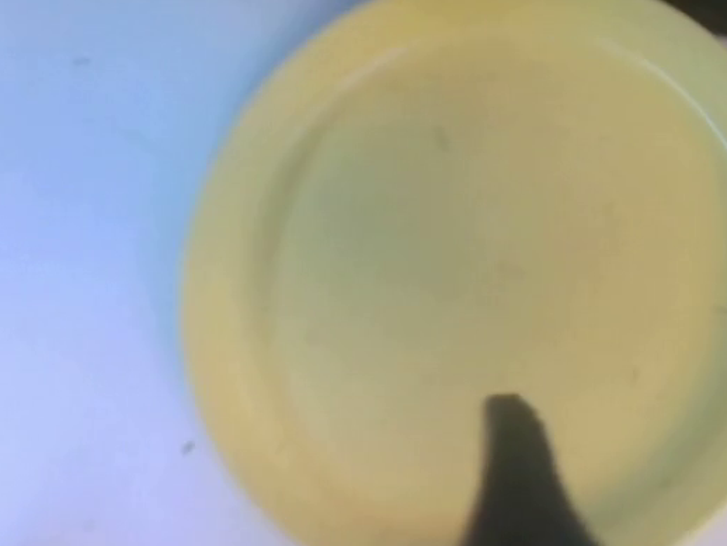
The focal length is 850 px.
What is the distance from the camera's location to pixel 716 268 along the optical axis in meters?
0.252

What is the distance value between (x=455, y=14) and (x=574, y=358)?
0.356 feet

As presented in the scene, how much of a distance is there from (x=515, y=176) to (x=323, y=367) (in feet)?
0.273

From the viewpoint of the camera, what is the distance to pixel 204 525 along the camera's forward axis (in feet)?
0.849

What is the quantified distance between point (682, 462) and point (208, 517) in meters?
0.141

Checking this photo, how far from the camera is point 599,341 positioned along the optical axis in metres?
0.253

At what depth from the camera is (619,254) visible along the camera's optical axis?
25.5cm

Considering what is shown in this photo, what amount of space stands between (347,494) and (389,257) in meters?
0.075

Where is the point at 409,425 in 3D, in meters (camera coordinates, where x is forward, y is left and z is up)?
(0.259, -0.014, -0.047)

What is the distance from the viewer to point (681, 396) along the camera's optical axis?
0.248 metres

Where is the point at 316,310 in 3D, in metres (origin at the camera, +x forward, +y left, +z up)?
(0.265, 0.015, -0.012)

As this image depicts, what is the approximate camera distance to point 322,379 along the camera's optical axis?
26.4 cm

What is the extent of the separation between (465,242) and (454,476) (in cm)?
7.2

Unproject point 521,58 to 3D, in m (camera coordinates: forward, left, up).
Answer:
(0.257, -0.047, 0.064)

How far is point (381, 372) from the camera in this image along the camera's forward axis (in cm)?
26.1

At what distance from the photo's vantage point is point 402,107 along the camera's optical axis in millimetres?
263

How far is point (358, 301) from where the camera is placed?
0.863 ft

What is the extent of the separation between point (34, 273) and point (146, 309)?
0.042 m
